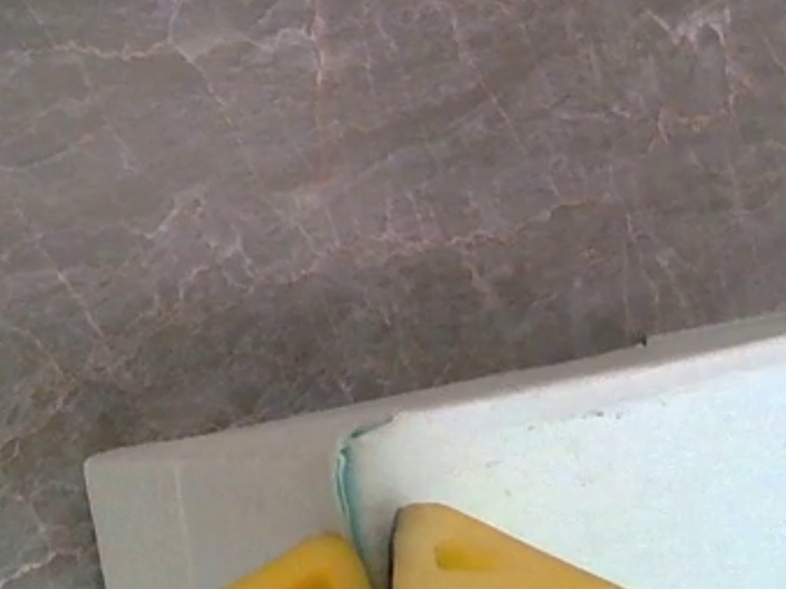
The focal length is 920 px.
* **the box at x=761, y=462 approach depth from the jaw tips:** 3 cm
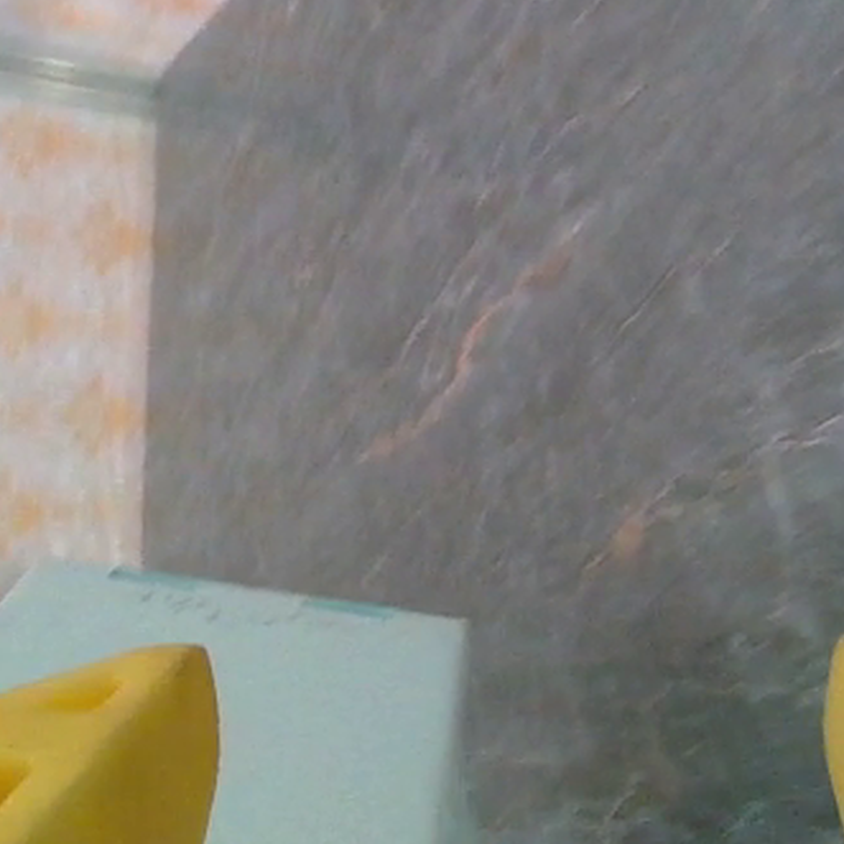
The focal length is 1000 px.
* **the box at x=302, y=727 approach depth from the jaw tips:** 7 cm
